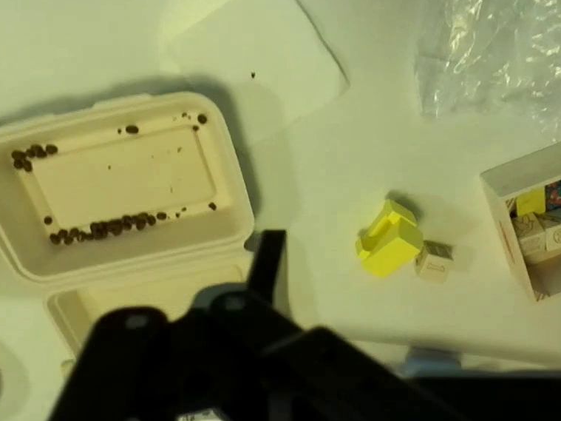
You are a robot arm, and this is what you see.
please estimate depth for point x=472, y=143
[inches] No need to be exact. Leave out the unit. 20
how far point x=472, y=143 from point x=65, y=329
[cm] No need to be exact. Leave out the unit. 46
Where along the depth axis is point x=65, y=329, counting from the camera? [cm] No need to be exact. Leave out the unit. 59
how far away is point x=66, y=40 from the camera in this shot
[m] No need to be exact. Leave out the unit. 0.49
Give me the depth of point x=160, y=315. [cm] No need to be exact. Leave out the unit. 11
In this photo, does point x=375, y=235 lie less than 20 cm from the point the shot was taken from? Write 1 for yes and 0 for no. 0
